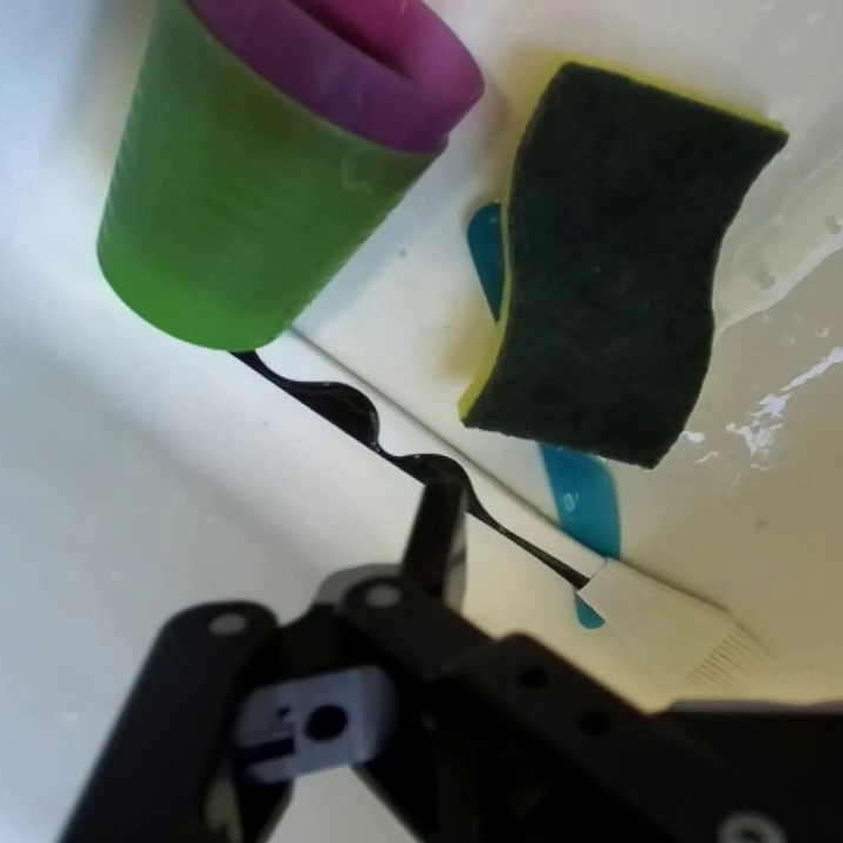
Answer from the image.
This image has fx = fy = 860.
What distance is the green cup located at <252, 191> from the camera at?
From the viewpoint of this photo, the green cup located at <252, 191> is 20.7 cm away.

How wide does the hand have to open to take the sponge?
In reality, the sponge is 6.8 cm wide.

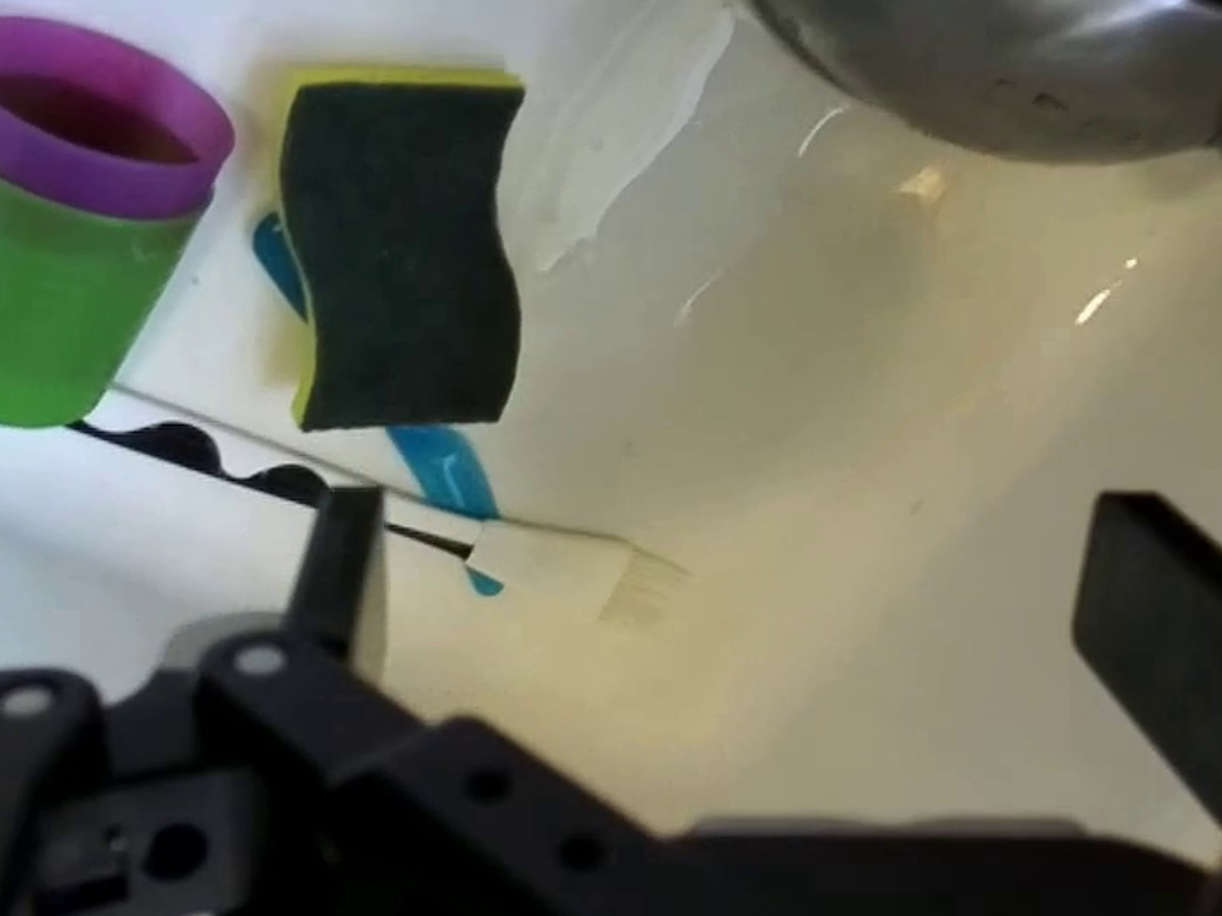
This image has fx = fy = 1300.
What distance is the sponge from the camera at?
From the viewpoint of this photo, the sponge is 39.3 cm away.

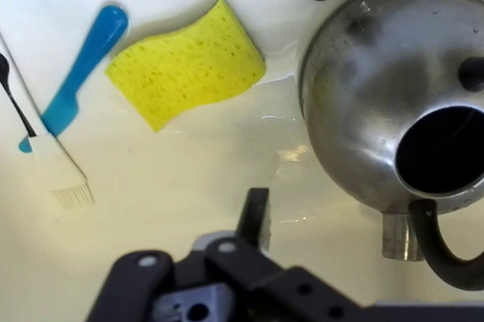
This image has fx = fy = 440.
What distance is the sponge from the camera at?
From the viewpoint of this photo, the sponge is 37.8 cm away.

